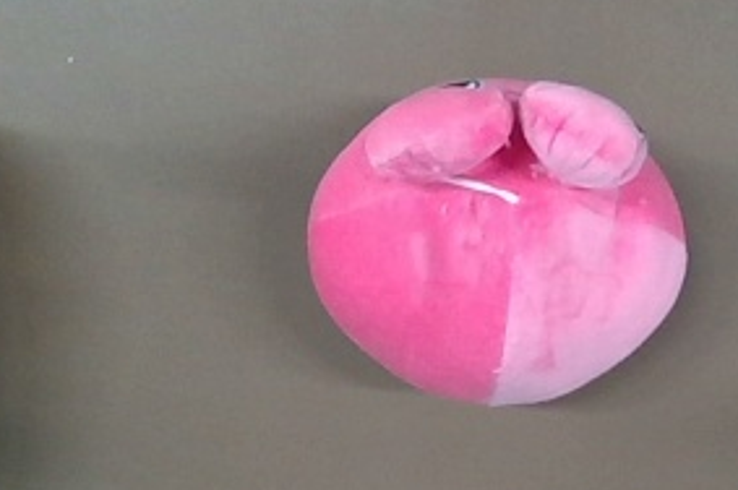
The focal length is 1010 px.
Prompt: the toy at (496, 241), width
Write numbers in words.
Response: Eighteen centimetres.

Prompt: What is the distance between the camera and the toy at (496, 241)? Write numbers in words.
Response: Forty-four centimetres.

